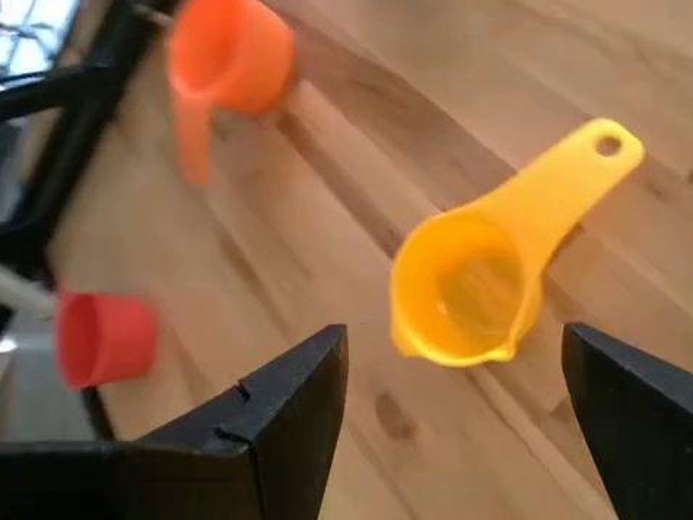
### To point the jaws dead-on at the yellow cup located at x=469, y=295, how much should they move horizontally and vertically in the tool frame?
right 0.7 in, down 2.1 in

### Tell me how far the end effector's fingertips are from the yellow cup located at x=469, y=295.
6.0 in

